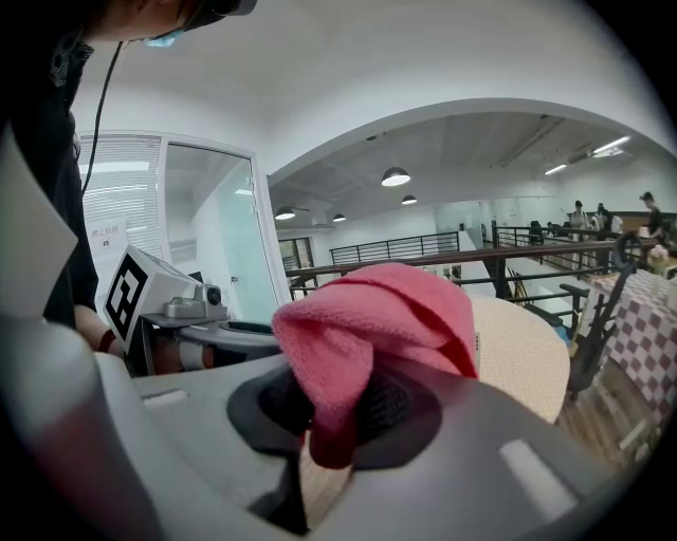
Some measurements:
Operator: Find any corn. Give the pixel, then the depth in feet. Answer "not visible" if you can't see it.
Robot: not visible
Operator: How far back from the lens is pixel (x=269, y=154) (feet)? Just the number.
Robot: 5.4
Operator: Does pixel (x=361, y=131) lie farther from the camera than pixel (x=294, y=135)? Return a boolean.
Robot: False
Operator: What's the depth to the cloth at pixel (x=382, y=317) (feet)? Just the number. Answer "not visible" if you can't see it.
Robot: 0.2
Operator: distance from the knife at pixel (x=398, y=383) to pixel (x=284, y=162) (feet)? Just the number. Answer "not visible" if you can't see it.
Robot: not visible
